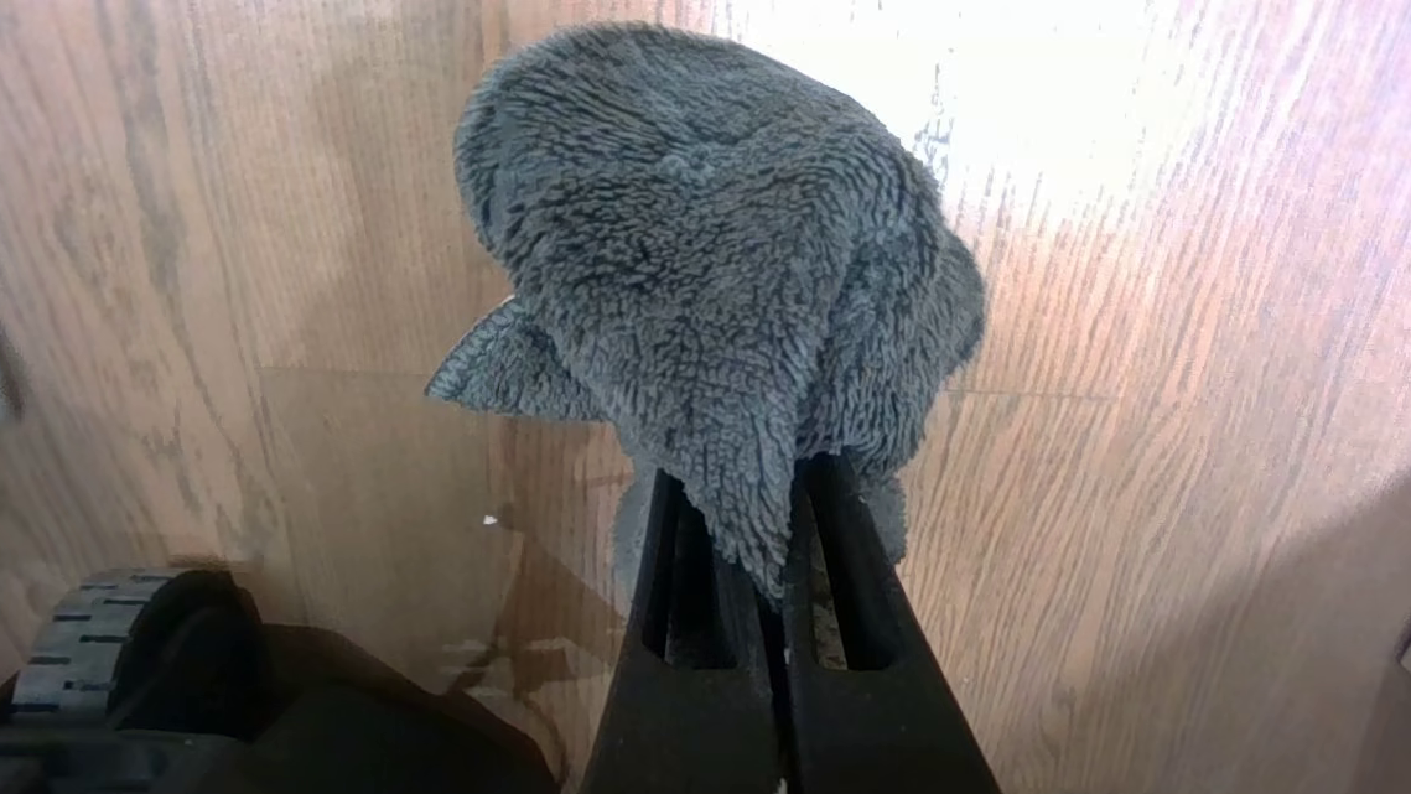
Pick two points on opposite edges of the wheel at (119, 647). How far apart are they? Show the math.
Real size ≈ 12.6 cm
Edges: (35, 644), (260, 653)
Size in the image = √((260 - 35)² + (653 - 644)²) = 225 px
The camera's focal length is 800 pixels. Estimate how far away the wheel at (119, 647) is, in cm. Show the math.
Distance = focal length × real size / size in the image = 800 × 12.6 / 225 = 44.8 cm
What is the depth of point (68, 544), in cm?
51.3
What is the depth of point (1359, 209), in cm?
42.2
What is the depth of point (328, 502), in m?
0.500
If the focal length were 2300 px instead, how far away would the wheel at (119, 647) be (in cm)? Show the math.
Distance = focal length × real size / size in the image = 2300 × 12.6 / 225 = 128.8 cm
